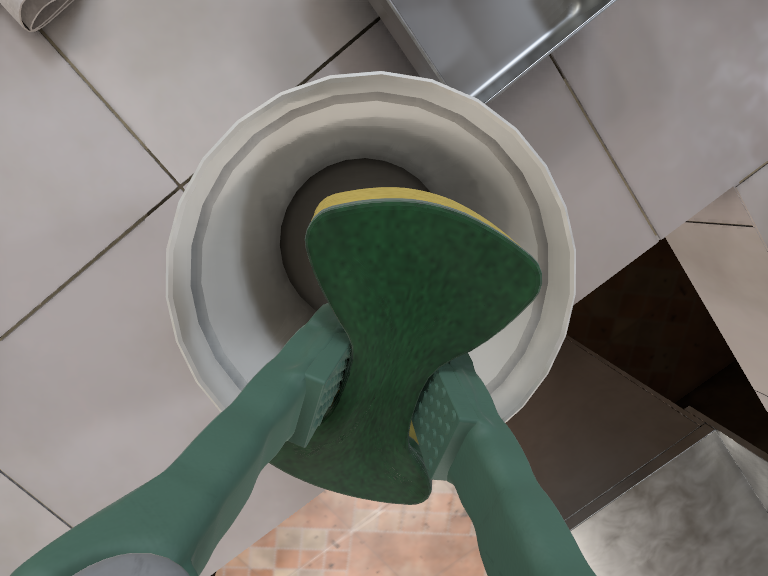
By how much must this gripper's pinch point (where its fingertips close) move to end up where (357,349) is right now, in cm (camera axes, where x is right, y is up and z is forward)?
(-0.7, 0.4, -2.5)

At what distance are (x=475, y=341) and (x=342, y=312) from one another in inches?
1.43

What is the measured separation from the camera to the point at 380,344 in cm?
10.9

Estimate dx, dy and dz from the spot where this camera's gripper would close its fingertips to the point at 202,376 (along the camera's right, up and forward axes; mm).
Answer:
(-86, -21, 55)

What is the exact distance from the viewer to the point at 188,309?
0.634 ft

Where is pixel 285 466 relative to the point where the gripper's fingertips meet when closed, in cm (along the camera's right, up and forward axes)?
(-3.2, -3.7, -0.4)

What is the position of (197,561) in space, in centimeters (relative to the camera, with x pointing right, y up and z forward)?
(-2.9, -4.2, 6.2)

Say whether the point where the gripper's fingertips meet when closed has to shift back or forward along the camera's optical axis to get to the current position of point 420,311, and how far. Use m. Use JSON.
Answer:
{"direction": "back", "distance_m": 0.028}

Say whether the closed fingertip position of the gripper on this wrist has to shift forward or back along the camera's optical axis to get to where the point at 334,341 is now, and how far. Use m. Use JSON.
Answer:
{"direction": "back", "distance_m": 0.025}

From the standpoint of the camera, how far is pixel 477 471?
3.64 inches

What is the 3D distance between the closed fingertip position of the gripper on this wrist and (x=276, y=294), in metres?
0.216

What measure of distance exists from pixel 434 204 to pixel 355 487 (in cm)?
9.7

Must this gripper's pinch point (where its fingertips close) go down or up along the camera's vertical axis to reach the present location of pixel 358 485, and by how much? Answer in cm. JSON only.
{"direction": "down", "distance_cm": 4.5}

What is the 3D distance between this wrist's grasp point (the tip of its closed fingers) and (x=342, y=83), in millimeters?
112

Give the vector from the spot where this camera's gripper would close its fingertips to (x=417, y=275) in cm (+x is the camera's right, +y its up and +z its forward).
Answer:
(0.8, 2.4, -3.2)

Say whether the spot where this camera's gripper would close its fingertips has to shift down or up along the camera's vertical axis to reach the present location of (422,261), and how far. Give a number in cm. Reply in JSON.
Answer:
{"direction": "up", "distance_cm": 2.7}

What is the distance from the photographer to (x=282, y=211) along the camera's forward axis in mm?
353

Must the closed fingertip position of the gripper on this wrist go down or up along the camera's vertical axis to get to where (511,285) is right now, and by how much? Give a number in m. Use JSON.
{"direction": "up", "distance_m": 0.021}

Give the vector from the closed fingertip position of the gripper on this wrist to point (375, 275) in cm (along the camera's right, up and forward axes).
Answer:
(-0.2, 2.4, -3.3)

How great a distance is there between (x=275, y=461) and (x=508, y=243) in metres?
0.098
